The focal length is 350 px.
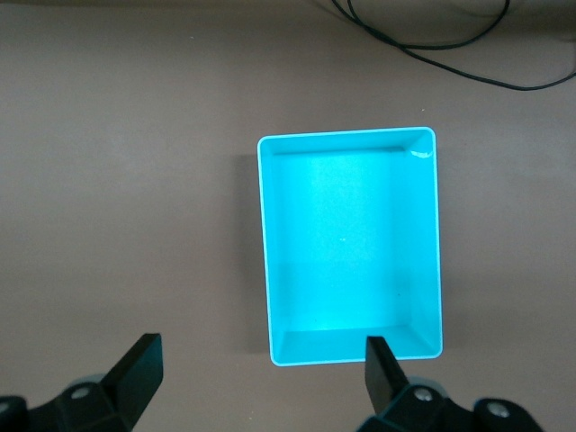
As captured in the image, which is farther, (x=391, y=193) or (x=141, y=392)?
(x=391, y=193)

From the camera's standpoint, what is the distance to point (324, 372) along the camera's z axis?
1.920 ft

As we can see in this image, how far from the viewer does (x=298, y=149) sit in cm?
53.5

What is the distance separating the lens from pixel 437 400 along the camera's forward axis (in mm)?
102

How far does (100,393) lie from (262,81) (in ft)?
1.75

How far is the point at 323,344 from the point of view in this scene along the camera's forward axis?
53.2 centimetres

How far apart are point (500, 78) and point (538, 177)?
172 mm

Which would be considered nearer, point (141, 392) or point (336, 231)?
point (141, 392)

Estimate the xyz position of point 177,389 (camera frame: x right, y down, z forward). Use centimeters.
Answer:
(-19.2, 29.4, 59.1)

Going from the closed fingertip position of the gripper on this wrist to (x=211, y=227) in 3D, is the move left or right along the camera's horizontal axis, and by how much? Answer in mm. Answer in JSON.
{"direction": "left", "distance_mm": 120}

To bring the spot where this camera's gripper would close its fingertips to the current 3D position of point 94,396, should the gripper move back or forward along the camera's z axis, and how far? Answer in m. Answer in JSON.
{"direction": "back", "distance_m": 0.059}

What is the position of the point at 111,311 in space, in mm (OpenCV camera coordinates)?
(-304, 160, 586)

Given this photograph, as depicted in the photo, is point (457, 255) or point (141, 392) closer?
point (141, 392)

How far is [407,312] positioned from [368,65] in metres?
0.41

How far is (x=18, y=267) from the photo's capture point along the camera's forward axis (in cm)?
58.5

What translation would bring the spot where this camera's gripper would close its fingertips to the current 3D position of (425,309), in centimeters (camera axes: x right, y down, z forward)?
(20.9, 7.5, 34.4)

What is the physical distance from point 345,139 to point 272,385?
422 mm

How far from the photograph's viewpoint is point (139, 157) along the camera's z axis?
0.57 meters

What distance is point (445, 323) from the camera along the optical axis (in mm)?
578

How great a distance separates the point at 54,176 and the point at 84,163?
5.6cm

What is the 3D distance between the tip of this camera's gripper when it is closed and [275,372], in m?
0.47

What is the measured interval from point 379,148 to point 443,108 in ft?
0.40

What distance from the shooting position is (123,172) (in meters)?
0.57

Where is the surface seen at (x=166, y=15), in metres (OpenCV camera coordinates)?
(-0.201, -0.327, 0.559)

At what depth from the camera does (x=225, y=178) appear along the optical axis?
0.57m
